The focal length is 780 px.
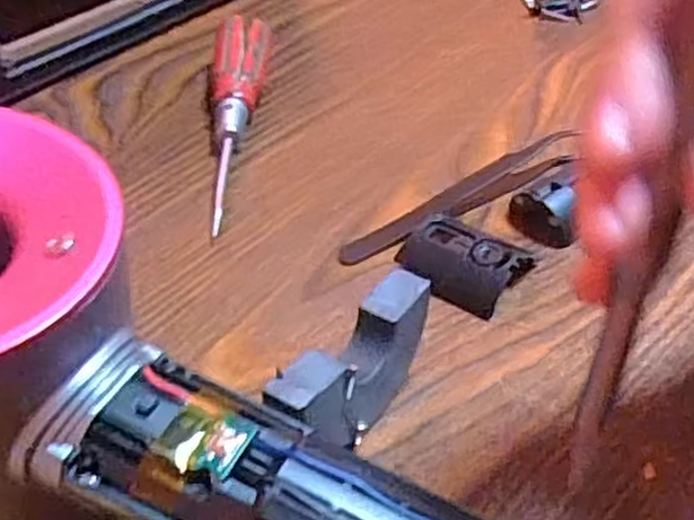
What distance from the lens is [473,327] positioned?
266 millimetres

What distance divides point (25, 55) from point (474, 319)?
0.850 feet

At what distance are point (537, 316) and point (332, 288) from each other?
0.075 meters

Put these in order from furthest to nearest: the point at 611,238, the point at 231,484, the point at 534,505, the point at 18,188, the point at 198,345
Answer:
1. the point at 198,345
2. the point at 534,505
3. the point at 18,188
4. the point at 231,484
5. the point at 611,238

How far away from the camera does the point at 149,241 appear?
31.8cm

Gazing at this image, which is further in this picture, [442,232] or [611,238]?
[442,232]

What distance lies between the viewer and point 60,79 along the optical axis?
408mm

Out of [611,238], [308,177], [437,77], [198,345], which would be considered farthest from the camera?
[437,77]

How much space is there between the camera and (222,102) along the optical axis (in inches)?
14.11

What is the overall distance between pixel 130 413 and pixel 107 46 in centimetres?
29.1

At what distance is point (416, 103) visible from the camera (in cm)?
37.5

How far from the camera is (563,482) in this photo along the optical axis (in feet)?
0.723

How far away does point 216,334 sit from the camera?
10.91 inches

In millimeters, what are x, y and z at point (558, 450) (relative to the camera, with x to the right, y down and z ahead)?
(63, 57, 228)

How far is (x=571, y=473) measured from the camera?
0.728ft

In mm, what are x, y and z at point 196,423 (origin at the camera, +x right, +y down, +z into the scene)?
(-31, 35, 173)

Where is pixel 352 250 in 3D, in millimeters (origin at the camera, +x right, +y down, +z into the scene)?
(3, -3, 301)

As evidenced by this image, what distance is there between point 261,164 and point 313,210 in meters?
0.040

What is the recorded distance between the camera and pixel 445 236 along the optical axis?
285mm

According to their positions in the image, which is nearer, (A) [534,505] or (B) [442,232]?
(A) [534,505]

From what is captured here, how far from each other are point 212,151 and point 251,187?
0.110ft

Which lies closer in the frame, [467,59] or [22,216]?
[22,216]

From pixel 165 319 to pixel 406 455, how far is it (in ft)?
0.338
